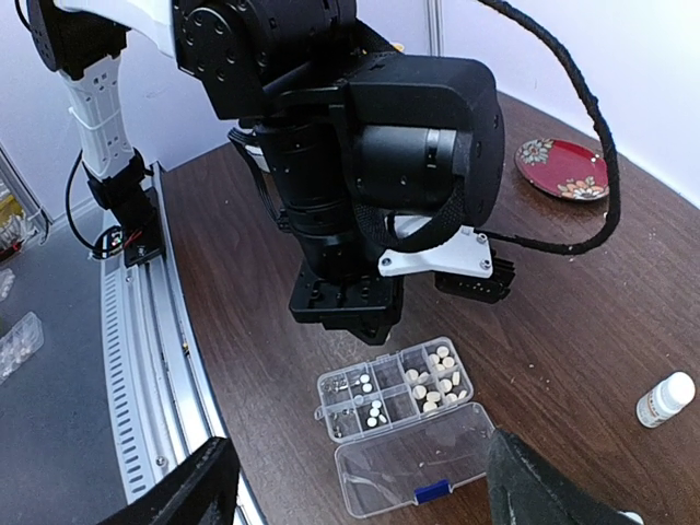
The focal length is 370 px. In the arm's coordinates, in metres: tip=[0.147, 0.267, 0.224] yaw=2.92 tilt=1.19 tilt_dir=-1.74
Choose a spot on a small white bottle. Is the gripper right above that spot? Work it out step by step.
Small white bottle: at (662, 407)
Going straight down, the gripper lands at: (394, 517)
Error right in the image ≈ 0.234 m
Error up in the image ≈ 0.039 m
Image right, in the arm's axes = (cos(yaw), sin(yaw)) = (cos(2.92), sin(2.92)) = (-0.976, 0.220)
Image up, in the arm's axes = (-sin(yaw), cos(yaw)) = (-0.220, -0.976)
Move = error right · image right + error up · image up = 0.234 · (-0.976, 0.220) + 0.039 · (-0.220, -0.976) = (-0.237, 0.013) m
New position = tip + move = (0.147, 0.267) + (-0.237, 0.013) = (-0.090, 0.280) m
Distance to move = √((-0.237)² + 0.013²) = 0.237 m
Lined up (within 0.02 m)? 0.237 ≥ 0.02, so no
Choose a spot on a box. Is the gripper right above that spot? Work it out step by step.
Box: at (405, 456)
Going straight down, the gripper lands at: (394, 517)
Error right in the image ≈ 0.011 m
Error up in the image ≈ 0.052 m
Image right, in the arm's axes = (cos(yaw), sin(yaw)) = (cos(2.92), sin(2.92)) = (-0.976, 0.220)
Image up, in the arm's axes = (-sin(yaw), cos(yaw)) = (-0.220, -0.976)
Move = error right · image right + error up · image up = 0.011 · (-0.976, 0.220) + 0.052 · (-0.220, -0.976) = (-0.022, -0.048) m
New position = tip + move = (0.147, 0.267) + (-0.022, -0.048) = (0.125, 0.219) m
Distance to move = √((-0.022)² + (-0.048)²) = 0.053 m
Lined up (within 0.02 m)? 0.053 ≥ 0.02, so no
